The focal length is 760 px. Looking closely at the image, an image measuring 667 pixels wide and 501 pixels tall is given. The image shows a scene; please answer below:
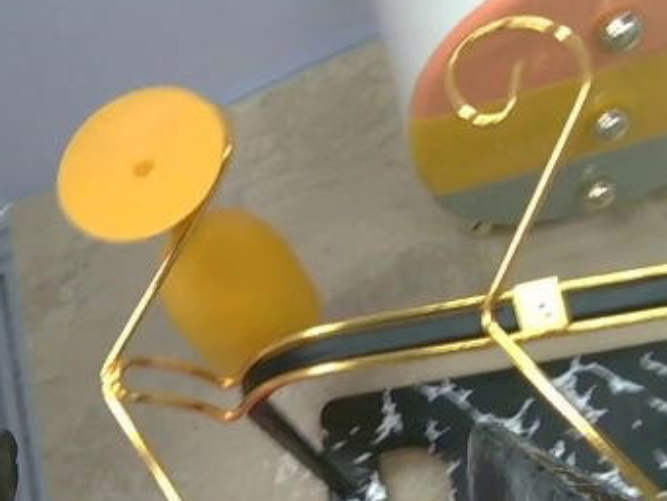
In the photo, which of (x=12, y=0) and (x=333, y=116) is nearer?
(x=12, y=0)

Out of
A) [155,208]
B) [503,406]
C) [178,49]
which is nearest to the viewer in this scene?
[155,208]

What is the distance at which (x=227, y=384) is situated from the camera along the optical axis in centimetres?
32.5

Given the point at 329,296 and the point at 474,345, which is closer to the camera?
the point at 474,345

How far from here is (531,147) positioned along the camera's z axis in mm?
486

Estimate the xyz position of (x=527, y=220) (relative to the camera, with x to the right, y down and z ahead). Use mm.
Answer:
(69, -10, 282)

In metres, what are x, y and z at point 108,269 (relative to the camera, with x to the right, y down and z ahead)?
(-0.203, 0.017, 0.673)

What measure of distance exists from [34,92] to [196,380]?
0.29 metres

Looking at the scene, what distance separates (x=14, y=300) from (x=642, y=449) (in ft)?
1.79

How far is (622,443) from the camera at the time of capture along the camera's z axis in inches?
19.37

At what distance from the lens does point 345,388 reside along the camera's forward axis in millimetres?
570

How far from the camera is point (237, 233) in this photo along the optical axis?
15.13 inches

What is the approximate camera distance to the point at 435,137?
1.524 feet

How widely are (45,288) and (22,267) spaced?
1.61 inches

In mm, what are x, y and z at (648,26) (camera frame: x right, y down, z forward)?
(163, -115, 416)

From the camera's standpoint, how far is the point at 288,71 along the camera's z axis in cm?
73.2

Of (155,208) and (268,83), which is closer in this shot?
(155,208)

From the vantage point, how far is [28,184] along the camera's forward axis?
0.74m

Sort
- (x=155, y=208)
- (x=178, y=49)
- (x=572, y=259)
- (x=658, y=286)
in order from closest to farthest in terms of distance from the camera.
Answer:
(x=658, y=286) → (x=155, y=208) → (x=572, y=259) → (x=178, y=49)

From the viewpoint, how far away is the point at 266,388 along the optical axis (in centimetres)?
29.0

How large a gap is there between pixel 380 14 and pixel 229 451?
32.8 centimetres

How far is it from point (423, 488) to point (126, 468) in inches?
9.31

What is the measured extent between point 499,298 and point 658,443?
0.28 m
